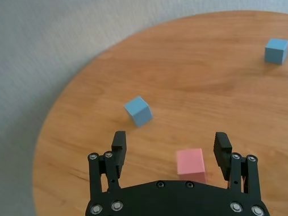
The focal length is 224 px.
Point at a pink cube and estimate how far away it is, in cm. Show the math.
Location: (192, 163)
Edges: (176, 167), (204, 165)
Span in pixels = √((204 − 176)² + (167 − 165)²) = 28 px
True span ≈ 3.1 cm
Distance from the camera = focal length × true span / span in pixels = 224 × 3.1 / 28 = 24.8 cm
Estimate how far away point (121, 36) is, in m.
0.595
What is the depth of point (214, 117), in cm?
33.1
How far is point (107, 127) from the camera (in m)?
0.370
